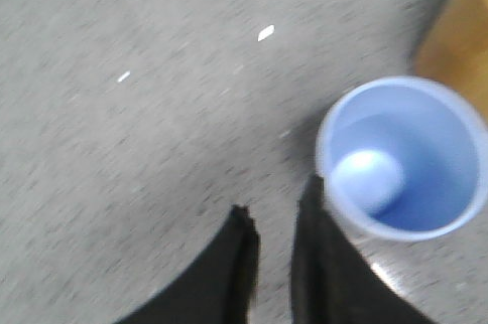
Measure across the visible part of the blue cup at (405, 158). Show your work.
True span: about 7.7 cm
Endpoints: (405, 76), (405, 240)
Span in pixels = 240 - 76 = 164 px
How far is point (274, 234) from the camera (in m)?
0.325
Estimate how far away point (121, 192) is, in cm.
33.1
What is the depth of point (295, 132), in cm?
34.2
